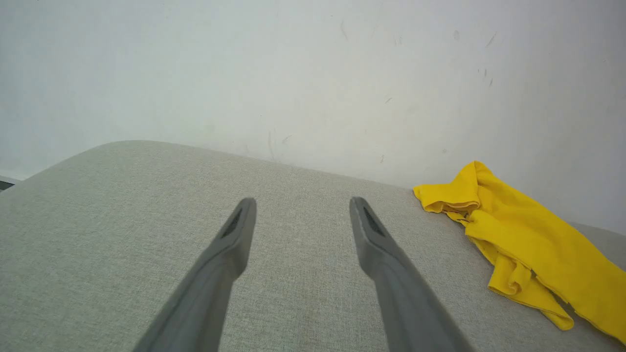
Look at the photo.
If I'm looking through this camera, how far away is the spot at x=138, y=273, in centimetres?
I'd estimate 19.3 centimetres.

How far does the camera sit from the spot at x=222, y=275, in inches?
I'd estimate 2.8 inches.

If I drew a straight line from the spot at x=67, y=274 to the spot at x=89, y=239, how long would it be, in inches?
Somewhere around 1.5 inches.

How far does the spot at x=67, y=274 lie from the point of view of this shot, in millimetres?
Looks like 184 millimetres.

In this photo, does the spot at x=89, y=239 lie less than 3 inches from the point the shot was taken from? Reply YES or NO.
NO

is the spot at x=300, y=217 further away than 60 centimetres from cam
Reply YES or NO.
NO

